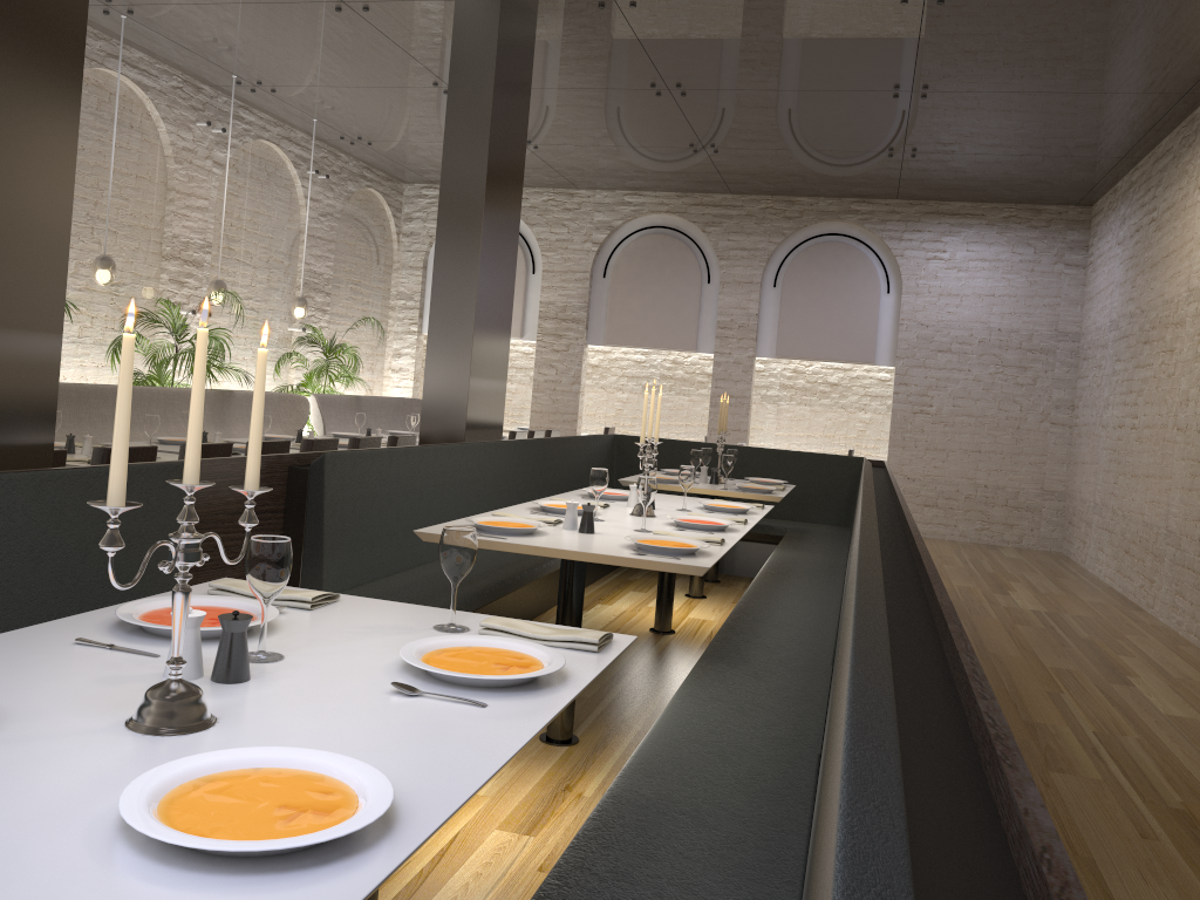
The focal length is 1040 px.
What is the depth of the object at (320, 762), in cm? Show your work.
Edge pixels: (120, 799), (392, 799)
Real size ≈ 33.5 cm
Apparent size = 392 - 120 = 272 px
Distance from the camera = focal length * real size / apparent size = 1040 * 33.5 / 272 = 128.1 cm
